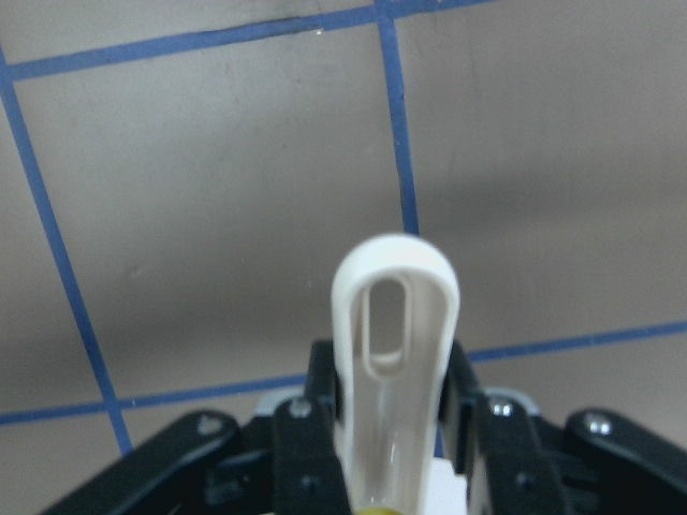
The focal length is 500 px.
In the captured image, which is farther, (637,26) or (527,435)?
(637,26)

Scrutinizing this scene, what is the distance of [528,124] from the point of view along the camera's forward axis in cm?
30.5

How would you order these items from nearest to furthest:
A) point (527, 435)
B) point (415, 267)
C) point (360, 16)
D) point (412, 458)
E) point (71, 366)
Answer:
point (527, 435) → point (415, 267) → point (412, 458) → point (360, 16) → point (71, 366)

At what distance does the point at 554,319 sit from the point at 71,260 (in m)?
0.33

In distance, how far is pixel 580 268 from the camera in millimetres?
329

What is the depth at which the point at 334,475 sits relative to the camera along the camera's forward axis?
0.278 feet

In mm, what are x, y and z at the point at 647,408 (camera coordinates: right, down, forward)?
(214, 109, 353)

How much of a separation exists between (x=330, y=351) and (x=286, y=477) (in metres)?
0.06

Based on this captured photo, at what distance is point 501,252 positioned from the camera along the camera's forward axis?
12.85 inches

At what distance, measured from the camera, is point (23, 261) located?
33.3cm

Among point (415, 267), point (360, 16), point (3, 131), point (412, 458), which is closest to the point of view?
point (415, 267)

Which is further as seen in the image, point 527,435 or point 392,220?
point 392,220

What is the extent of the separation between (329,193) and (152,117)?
119 millimetres

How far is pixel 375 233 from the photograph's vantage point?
0.32 meters

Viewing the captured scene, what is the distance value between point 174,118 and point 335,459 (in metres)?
0.27

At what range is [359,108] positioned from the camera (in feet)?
1.00

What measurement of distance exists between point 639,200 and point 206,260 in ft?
0.93

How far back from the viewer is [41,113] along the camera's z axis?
1.018 ft

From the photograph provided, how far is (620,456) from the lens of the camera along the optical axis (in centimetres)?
9.6

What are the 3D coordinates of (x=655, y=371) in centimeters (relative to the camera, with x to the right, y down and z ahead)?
(21.5, 8.1, 34.6)

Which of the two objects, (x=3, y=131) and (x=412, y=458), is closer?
(x=412, y=458)

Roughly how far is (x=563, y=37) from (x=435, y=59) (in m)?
0.08

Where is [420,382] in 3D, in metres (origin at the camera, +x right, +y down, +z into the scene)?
(0.022, 0.038, 0.149)
